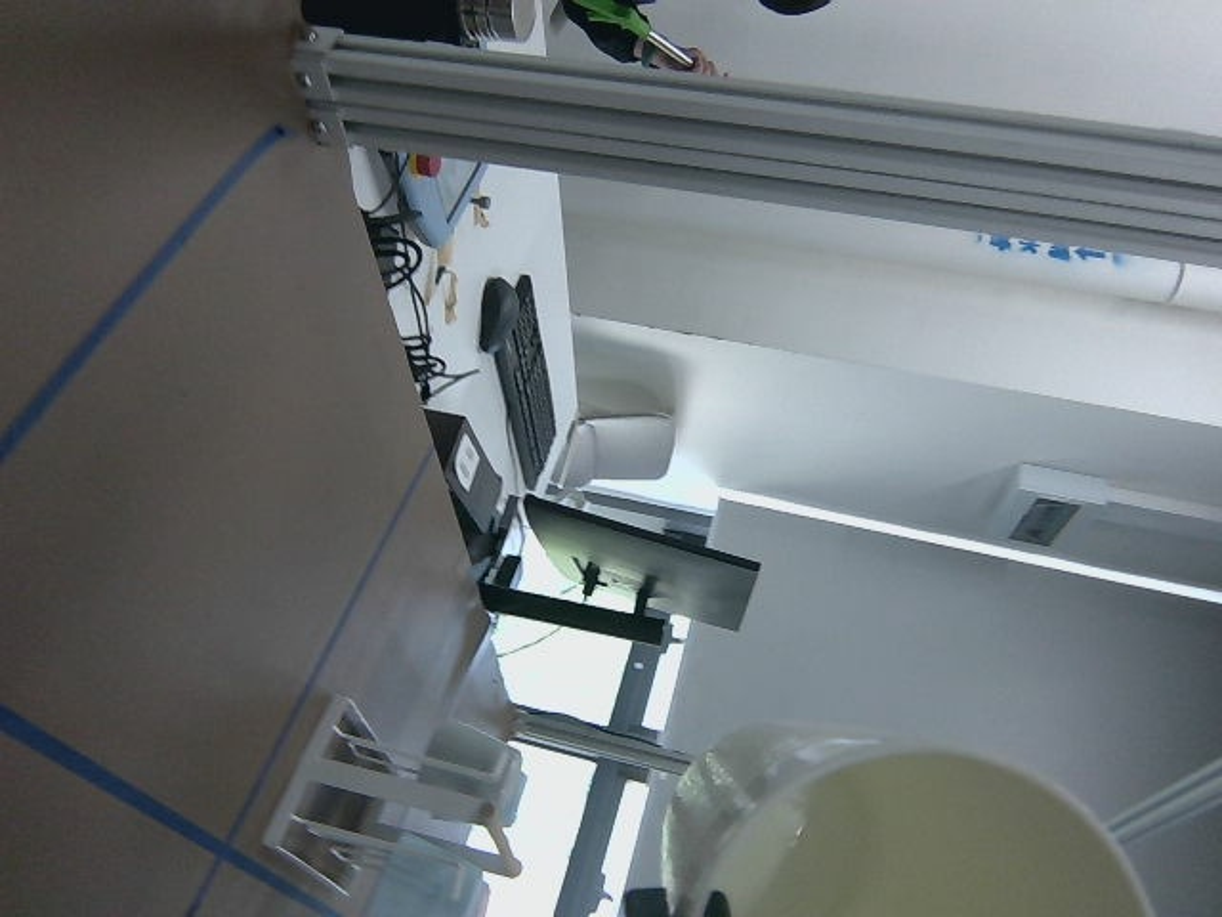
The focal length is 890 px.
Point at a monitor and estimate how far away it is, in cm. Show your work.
Location: (701, 583)
Opposite edges: (535, 535), (748, 598)
Size in pixels = √((748 − 535)² + (598 − 535)²) = 222 px
Physical size ≈ 30.8 cm
Depth = focal length × physical size ÷ size in pixels = 890 × 30.8 ÷ 222 = 123.5 cm
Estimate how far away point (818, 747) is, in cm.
20.7
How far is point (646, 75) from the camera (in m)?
0.493
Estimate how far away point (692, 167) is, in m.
0.515
